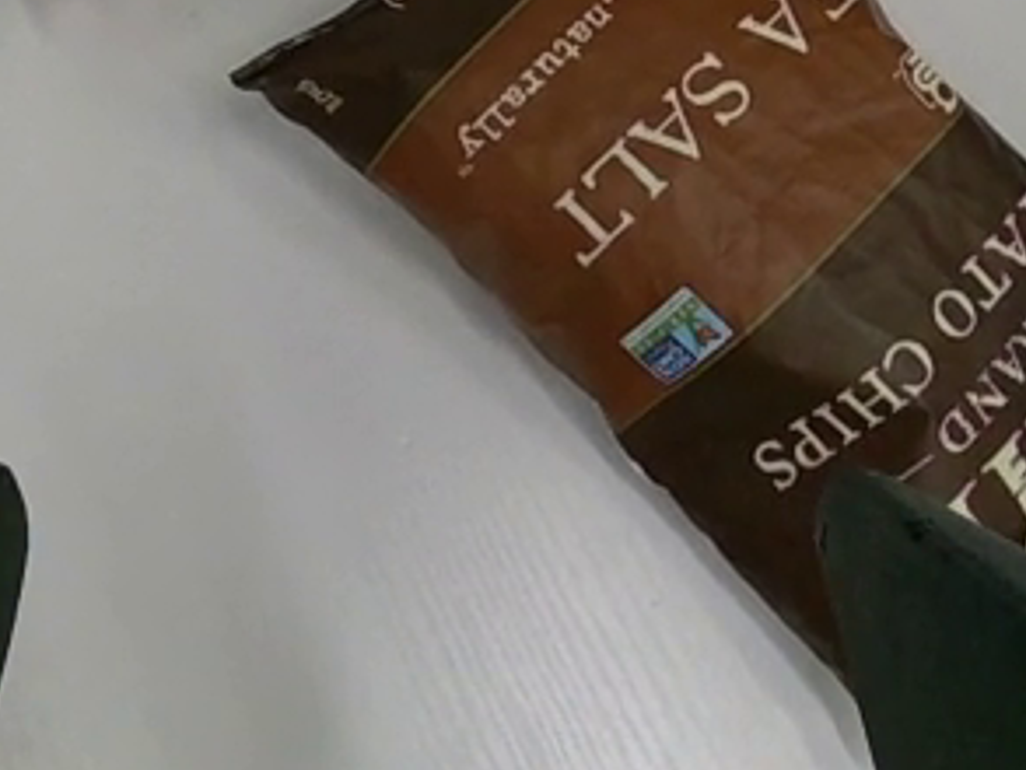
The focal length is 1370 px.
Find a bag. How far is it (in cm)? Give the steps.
Position in the image: (635, 82)
Edges: (603, 408), (941, 77)
Size in the image = sqrt((941 - 603)**2 + (408 - 77)**2) = 473 px
Real size ~ 12.5 cm
Distance from the camera = focal length * real size / size in the image = 1370 * 12.5 / 473 = 36.2 cm
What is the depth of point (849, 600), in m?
0.142
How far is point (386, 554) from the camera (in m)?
0.380
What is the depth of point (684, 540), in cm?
39.1
